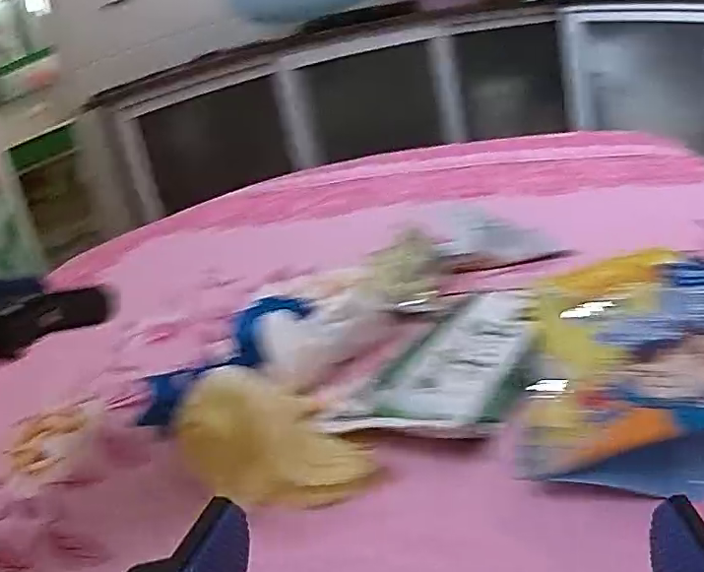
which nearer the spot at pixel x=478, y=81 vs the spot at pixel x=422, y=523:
spot at pixel x=422, y=523
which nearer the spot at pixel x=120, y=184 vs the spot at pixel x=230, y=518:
spot at pixel x=230, y=518
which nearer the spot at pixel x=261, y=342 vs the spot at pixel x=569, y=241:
spot at pixel x=261, y=342
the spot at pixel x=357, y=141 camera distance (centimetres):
168
